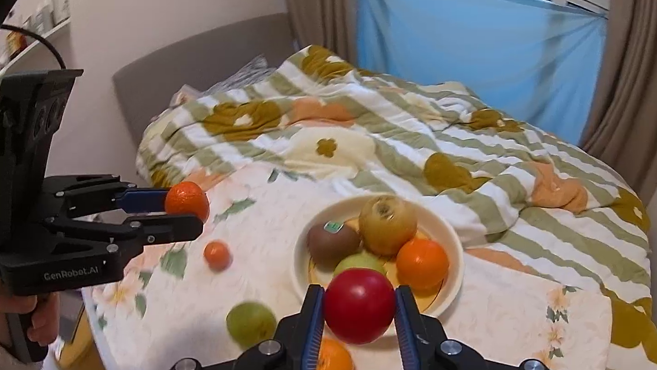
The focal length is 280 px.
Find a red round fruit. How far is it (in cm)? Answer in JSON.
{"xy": [359, 305], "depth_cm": 10.6}
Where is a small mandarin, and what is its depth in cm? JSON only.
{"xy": [218, 254], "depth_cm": 33.1}
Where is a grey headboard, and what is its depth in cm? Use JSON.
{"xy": [196, 61], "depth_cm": 105.4}
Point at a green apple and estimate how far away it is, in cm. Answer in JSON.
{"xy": [250, 323], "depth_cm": 24.4}
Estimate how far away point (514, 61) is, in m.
1.047
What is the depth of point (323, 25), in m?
1.291
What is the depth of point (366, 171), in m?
0.784
